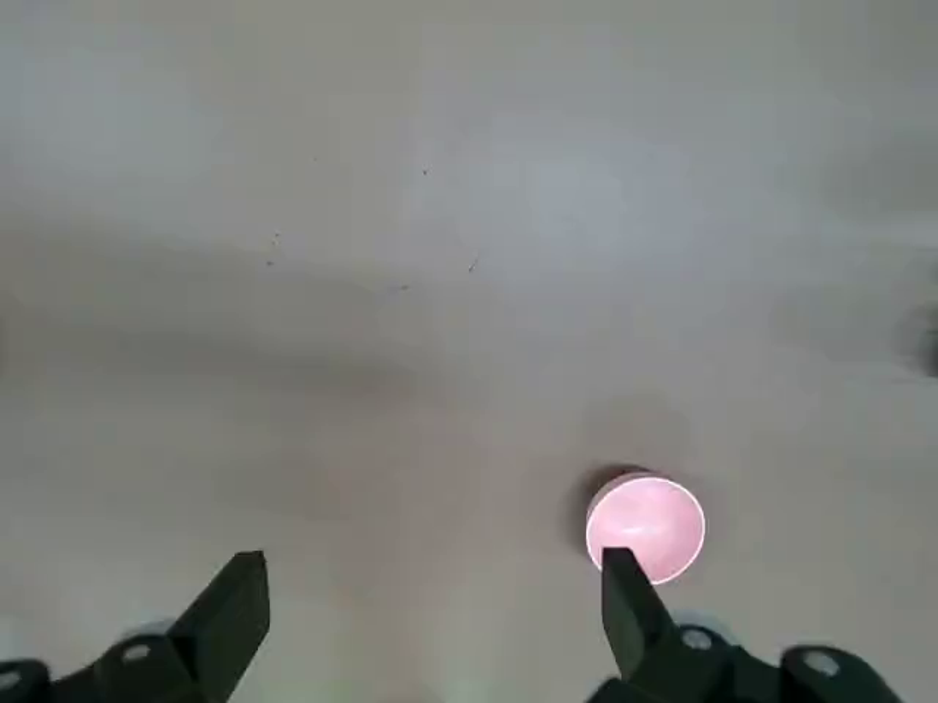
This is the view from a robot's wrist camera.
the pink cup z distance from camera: 60.2 centimeters
